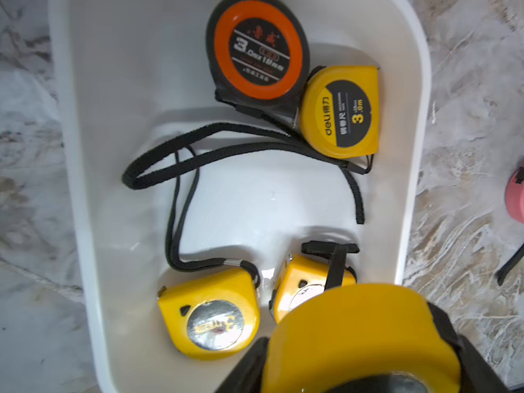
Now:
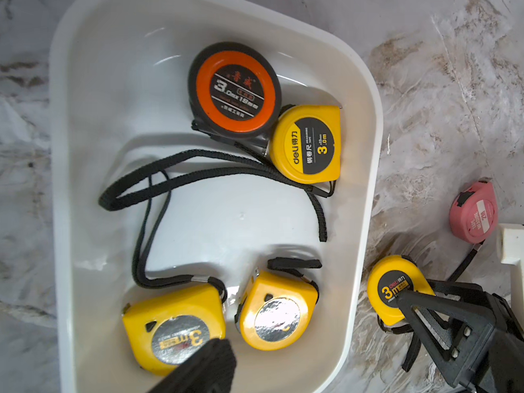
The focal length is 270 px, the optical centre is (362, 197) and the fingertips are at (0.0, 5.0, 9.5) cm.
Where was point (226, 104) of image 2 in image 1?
[249, 66]
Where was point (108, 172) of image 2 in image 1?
[133, 149]
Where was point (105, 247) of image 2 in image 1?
[136, 228]
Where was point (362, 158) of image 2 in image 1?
[405, 127]
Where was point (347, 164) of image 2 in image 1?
[387, 134]
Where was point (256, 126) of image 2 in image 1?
[282, 91]
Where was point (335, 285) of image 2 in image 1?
[375, 272]
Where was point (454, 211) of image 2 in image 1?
[512, 189]
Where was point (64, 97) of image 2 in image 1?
[69, 62]
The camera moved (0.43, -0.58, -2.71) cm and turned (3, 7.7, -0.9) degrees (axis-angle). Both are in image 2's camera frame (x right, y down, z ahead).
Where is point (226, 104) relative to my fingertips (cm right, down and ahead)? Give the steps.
Same point in image 1: (249, 66)
Lens distortion: small
Corrected for the turn = (249, 66) rotated by (-3, -7.7, 0.9) degrees = (209, 73)
Shift in y = 73 − 104 = -31 px
Pixels from centre = 73 − 197 = -124 px
Depth = (focal length × move down − pixels from centre × move ahead) / shift = (270 × (-0.58) − (-124) × (-2.71)) / (-31) = (-156.6 − 336.04) / (-31) = -492.64 / (-31) = 15.9 cm
Right of the camera ≈ -8.0 cm
Down from the camera ≈ -5.2 cm
From the fingertips = (right, down, depth) − fingertips = (-8.0, -5.2, 15.9) − (0.0, 5.0, 9.5) = (-8.0, -10.2, 6.4) cm
Between the fingers? no
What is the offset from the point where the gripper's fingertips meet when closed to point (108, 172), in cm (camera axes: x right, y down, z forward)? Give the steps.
Same point in image 1: (133, 149)
Lens distortion: small
Corrected for the turn = (133, 149) rotated by (-3, -7.7, 0.9) degrees = (66, 154)
Shift in x = 66 − 108 = -42 px
Pixels from centre = 66 − 362 = -296 px
Depth = (focal length × move right − pixels from centre × move ahead) / shift = (270 × 0.43 − (-296) × (-2.71)) / (-42) = (116.1 − 802.16) / (-42) = -686.06 / (-42) = 16.3 cm
Right of the camera = (x − centre x) × depth / focal length = (108 − 362) × 16.3 / 270 = -15.3 cm
Down from the camera = (y − centre y) × depth / focal length = (172 − 197) × 16.3 / 270 = -1.5 cm
From the fingertips = (right, down, depth) − fingertips = (-15.3, -1.5, 16.3) − (0.0, 5.0, 9.5) = (-15.3, -6.5, 6.8) cm
Between the fingers? no
